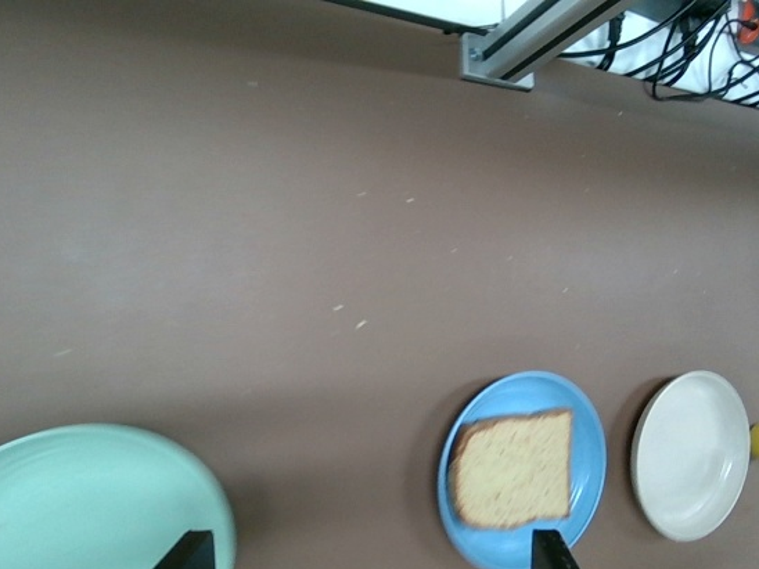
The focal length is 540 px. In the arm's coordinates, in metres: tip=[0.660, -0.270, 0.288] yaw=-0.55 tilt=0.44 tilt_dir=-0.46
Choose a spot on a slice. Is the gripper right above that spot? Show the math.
Slice: at (510, 463)
Spot straight below the gripper: (241, 402)
Gap right in the image ≈ 0.249 m
Gap up in the image ≈ -0.079 m
Image right, in the arm's axes = (cos(yaw), sin(yaw)) = (cos(-0.55), sin(-0.55)) = (0.853, -0.523)
Image up, in the arm's axes = (-sin(yaw), cos(yaw)) = (0.523, 0.853)
Move = gap right * image right + gap up * image up = 0.249 * (0.853, -0.523) + (-0.079) * (0.523, 0.853) = (0.171, -0.198) m
New position = tip + move = (0.660, -0.270) + (0.171, -0.198) = (0.831, -0.468) m
Distance to move = sqrt(0.171^2 + (-0.198)^2) = 0.262 m
Lined up (within 0.02 m)? 0.262 >= 0.02, so no
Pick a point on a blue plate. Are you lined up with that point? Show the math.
Blue plate: at (497, 553)
Spot straight below the gripper: (241, 402)
Gap right in the image ≈ 0.238 m
Gap up in the image ≈ -0.171 m
Image right, in the arm's axes = (cos(yaw), sin(yaw)) = (cos(-0.55), sin(-0.55)) = (0.853, -0.523)
Image up, in the arm's axes = (-sin(yaw), cos(yaw)) = (0.523, 0.853)
Move = gap right * image right + gap up * image up = 0.238 * (0.853, -0.523) + (-0.171) * (0.523, 0.853) = (0.114, -0.270) m
New position = tip + move = (0.660, -0.270) + (0.114, -0.270) = (0.774, -0.540) m
Distance to move = sqrt(0.114^2 + (-0.270)^2) = 0.293 m
Lined up (within 0.02 m)? 0.293 >= 0.02, so no
